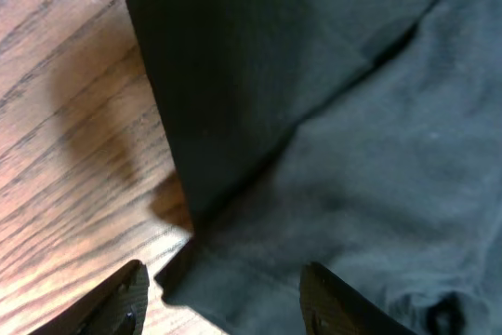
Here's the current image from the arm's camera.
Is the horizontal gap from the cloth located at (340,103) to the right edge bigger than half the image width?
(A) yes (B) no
B
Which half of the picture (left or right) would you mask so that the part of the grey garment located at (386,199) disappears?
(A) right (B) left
A
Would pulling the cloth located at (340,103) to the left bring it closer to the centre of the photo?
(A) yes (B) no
A
